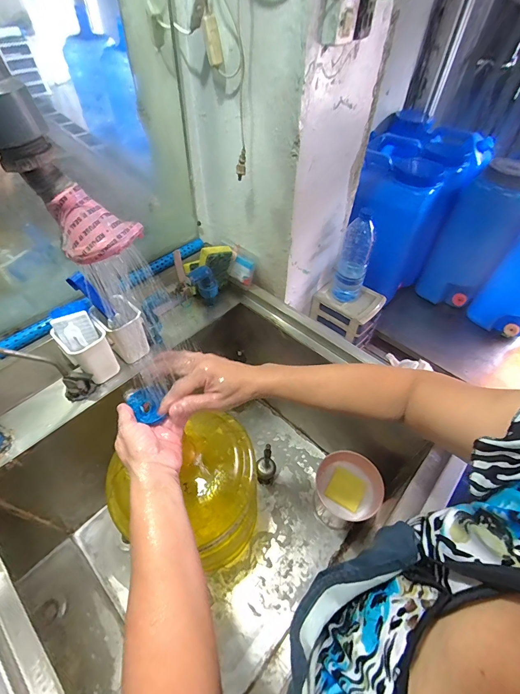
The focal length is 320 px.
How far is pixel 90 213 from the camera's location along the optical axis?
26.8cm

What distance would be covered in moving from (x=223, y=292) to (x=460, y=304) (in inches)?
33.26

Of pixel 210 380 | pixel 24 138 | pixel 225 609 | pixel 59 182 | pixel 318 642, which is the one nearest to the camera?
pixel 24 138

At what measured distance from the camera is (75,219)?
0.263 metres

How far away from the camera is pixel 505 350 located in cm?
106.7

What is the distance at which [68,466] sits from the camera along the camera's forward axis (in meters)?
0.889

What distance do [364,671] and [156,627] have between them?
0.553ft

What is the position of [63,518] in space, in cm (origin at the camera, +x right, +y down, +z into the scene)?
(-50.5, 44.2, 83.2)

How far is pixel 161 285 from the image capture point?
2.144 ft

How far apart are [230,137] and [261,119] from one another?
9.7cm

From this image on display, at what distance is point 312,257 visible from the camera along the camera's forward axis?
794 mm

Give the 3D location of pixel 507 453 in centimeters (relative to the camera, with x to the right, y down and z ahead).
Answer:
(19.5, 8.4, 25.4)

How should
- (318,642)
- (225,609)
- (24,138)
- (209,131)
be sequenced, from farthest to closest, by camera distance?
(225,609) → (209,131) → (318,642) → (24,138)

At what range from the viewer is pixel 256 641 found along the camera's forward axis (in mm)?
704

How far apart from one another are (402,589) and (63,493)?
0.903 meters

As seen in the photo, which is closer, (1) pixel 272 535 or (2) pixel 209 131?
(2) pixel 209 131

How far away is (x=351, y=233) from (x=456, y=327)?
0.609 meters

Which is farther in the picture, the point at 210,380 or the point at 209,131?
the point at 209,131

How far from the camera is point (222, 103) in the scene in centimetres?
59.2

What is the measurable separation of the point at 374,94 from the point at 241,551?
105.4 centimetres

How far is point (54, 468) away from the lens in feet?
2.886

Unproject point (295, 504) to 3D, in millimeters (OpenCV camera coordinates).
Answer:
(96, 430, 881)

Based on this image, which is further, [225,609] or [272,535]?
[272,535]
